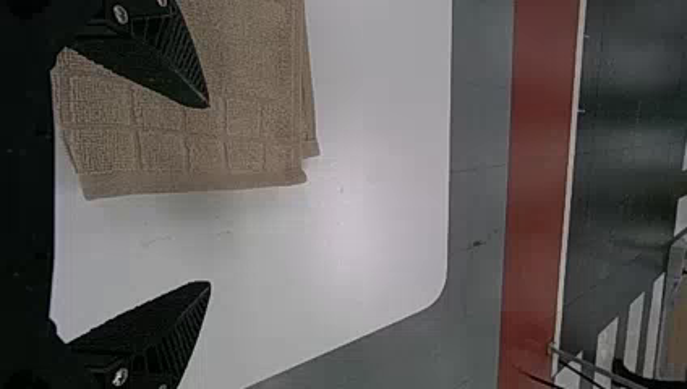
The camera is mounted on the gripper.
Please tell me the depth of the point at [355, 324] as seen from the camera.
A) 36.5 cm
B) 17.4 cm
A
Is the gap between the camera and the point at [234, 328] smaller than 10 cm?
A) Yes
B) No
B
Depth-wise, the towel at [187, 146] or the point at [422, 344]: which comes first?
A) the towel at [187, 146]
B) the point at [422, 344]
A
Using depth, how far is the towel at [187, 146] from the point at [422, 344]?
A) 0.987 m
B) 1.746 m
B
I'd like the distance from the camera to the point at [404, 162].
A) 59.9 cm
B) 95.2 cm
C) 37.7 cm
C
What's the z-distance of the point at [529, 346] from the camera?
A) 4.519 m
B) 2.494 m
B
